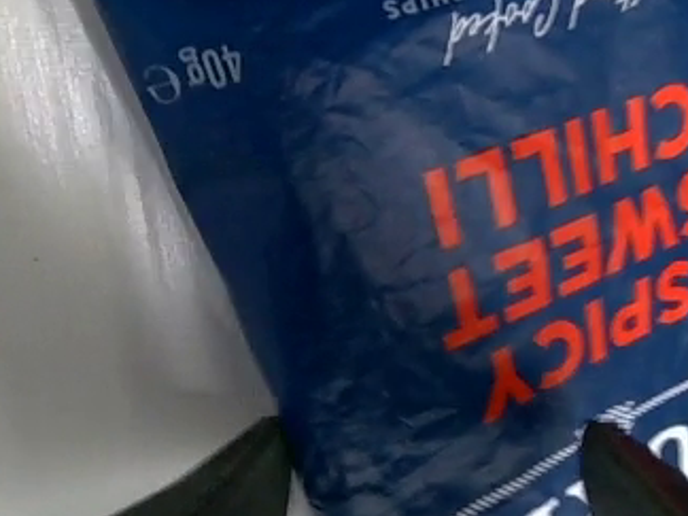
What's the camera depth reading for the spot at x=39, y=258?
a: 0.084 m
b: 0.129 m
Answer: b
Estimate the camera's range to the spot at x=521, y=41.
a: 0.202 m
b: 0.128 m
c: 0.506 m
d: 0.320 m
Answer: b
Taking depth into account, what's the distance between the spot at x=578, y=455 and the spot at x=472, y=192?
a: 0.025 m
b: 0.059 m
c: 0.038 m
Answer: b
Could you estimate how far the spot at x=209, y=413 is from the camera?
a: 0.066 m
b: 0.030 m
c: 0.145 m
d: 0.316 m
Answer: c
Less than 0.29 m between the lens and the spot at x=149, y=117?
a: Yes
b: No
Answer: a
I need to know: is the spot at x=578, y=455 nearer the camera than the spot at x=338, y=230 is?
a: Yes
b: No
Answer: b
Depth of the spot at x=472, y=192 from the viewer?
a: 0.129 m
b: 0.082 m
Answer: a
